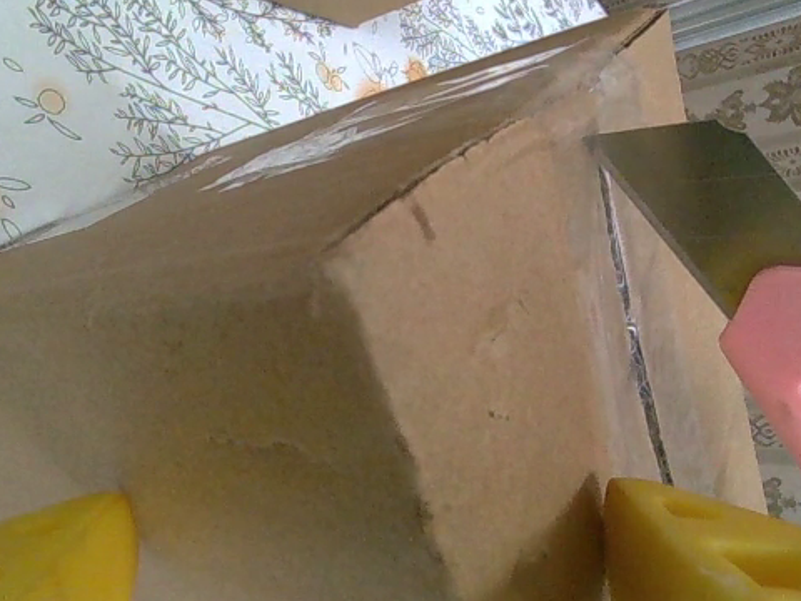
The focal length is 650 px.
Question: Relative to the pink utility knife at <796, 297>, is the camera's pointing error a rightward one?
Answer: no

Question: If someone looks at a mirrored copy of this photo, which side, right or left, should they search for the pink utility knife at <796, 297>?
Answer: left

